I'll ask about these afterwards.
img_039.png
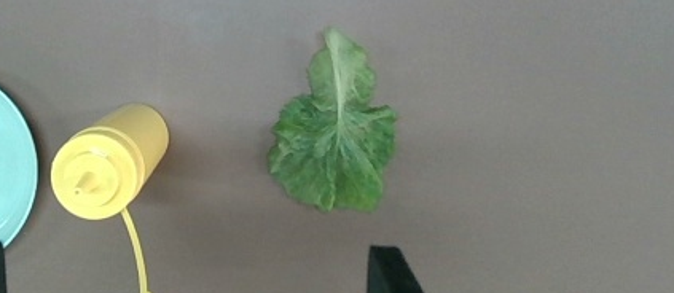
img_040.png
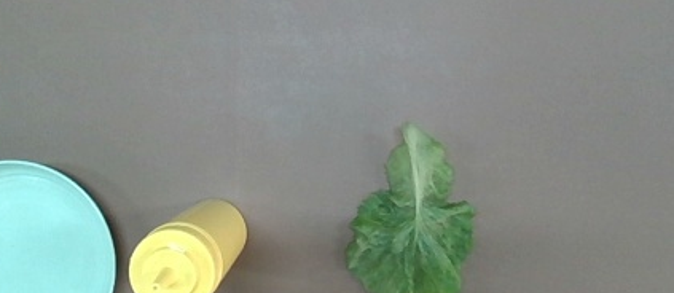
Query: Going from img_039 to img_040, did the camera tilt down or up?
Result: up
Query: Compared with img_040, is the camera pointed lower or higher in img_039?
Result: lower
